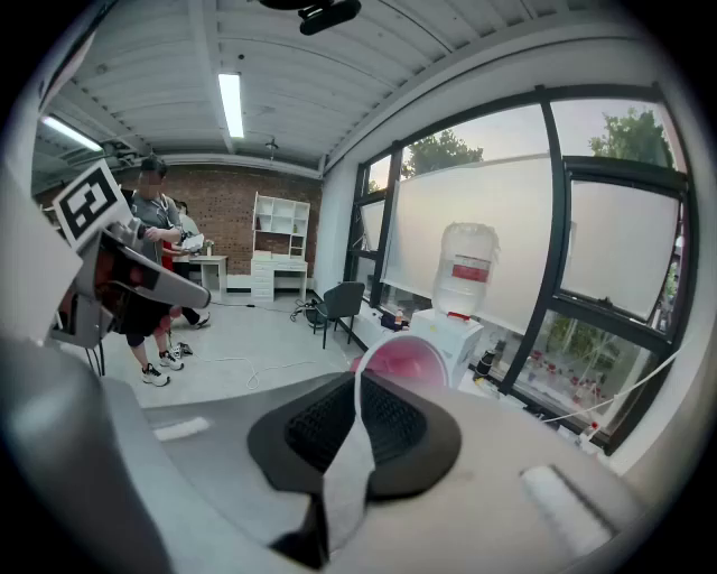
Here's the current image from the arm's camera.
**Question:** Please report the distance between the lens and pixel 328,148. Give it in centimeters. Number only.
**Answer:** 254.0

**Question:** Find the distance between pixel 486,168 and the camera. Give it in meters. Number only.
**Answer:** 1.005

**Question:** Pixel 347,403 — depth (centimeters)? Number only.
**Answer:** 9.3

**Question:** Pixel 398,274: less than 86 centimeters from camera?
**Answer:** no

